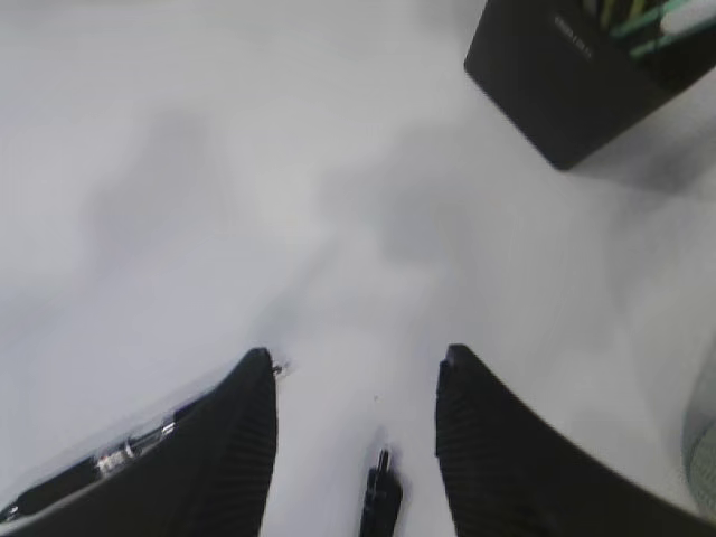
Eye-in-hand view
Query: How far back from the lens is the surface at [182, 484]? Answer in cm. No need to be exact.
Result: 7
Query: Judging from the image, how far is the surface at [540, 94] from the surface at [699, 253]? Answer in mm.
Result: 105
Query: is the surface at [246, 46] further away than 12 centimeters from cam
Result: Yes.
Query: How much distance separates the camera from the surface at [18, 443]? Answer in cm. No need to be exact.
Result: 26
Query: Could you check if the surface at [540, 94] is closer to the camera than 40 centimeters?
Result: Yes.
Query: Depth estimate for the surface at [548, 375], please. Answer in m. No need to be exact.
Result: 0.25
